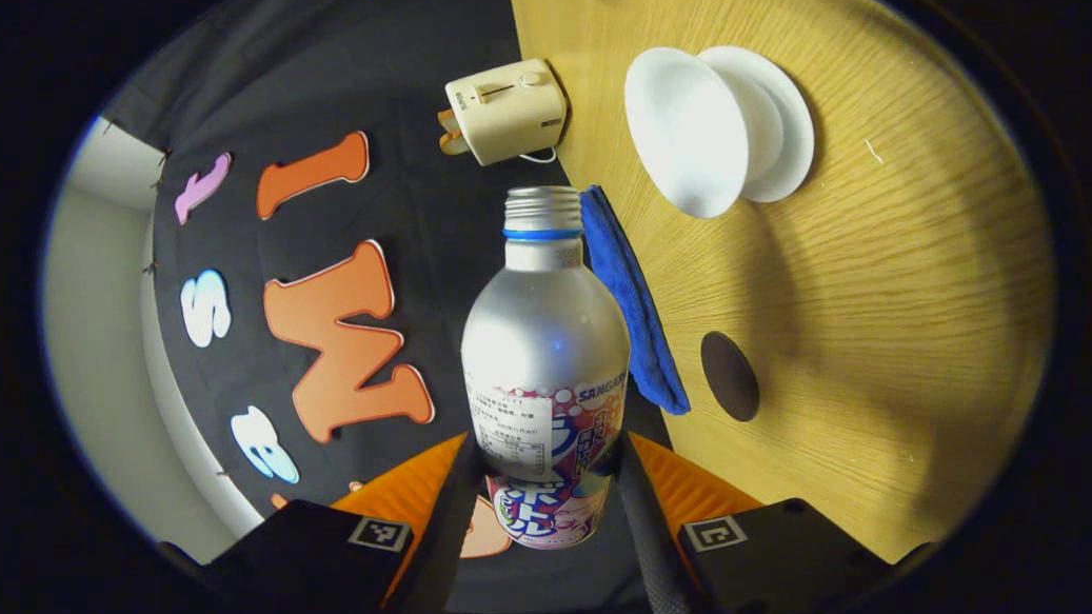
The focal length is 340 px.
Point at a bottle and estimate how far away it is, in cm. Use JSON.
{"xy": [544, 333], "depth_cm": 9.3}
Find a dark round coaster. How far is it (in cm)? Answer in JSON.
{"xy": [732, 378], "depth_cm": 24.5}
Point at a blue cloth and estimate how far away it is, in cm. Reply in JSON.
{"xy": [610, 249], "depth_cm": 41.8}
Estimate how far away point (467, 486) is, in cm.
10.3
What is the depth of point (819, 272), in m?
0.12
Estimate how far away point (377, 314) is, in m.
0.53
